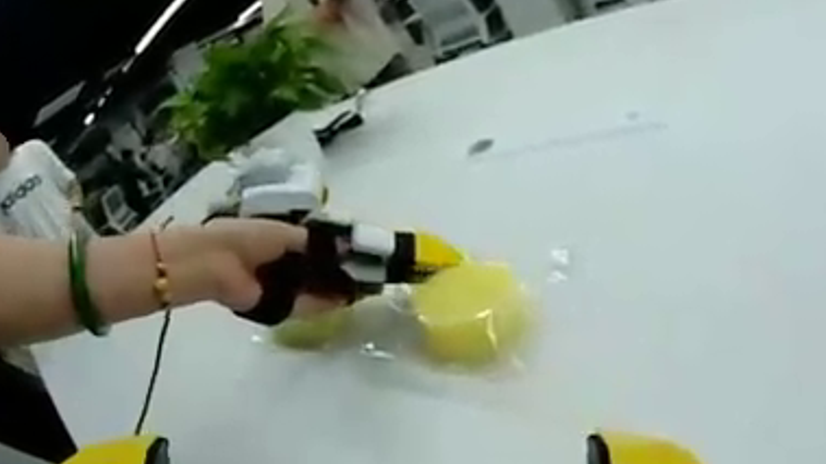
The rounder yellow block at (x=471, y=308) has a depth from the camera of 30.1 centimetres.
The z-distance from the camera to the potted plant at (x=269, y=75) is 81.8 centimetres.
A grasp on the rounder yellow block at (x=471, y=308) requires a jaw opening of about 7.5 centimetres.
